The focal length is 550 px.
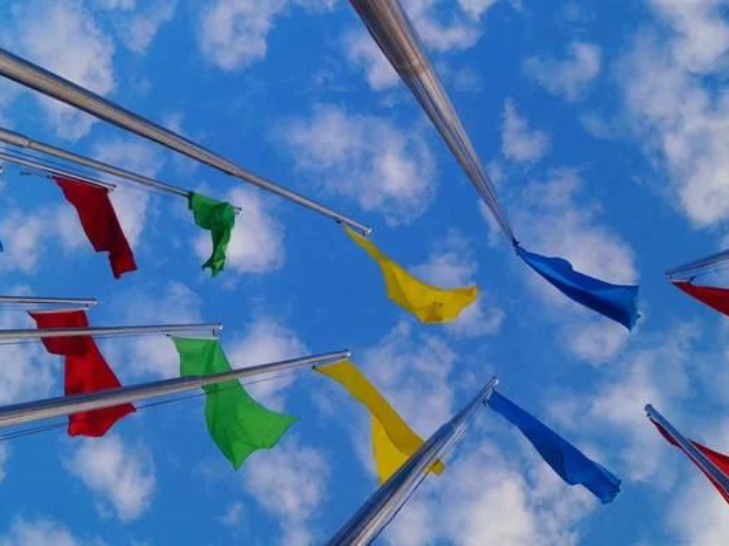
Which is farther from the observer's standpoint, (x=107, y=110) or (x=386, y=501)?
(x=107, y=110)

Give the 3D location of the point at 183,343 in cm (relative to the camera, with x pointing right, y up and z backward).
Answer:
(-442, -173, -1333)

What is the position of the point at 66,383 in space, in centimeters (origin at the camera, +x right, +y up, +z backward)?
(-684, -254, -1253)

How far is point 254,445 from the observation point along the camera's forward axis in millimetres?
11548

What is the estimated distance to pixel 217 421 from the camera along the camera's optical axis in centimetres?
1149

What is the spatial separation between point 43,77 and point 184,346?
7.72 m

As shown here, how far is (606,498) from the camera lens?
1059 centimetres

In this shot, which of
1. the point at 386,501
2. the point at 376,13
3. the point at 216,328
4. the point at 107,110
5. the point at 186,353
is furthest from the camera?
the point at 216,328

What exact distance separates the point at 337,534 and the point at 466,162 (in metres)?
5.81

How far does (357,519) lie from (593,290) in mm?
7294

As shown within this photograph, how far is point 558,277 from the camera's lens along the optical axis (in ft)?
38.4

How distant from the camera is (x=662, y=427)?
13884 mm

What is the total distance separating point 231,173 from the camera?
1152 cm

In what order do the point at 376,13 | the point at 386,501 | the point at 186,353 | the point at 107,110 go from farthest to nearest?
the point at 186,353, the point at 107,110, the point at 386,501, the point at 376,13

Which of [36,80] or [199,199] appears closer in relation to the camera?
[36,80]

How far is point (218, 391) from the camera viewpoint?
11379mm

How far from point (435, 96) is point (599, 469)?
26.7 feet

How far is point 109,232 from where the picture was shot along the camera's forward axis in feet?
42.5

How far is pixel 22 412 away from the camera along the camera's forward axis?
6.90 metres

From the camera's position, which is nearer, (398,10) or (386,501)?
(398,10)

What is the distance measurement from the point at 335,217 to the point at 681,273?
8983mm

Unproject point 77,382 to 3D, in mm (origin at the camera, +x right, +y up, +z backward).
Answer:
(-6553, -2493, -12466)

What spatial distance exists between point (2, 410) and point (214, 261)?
726cm
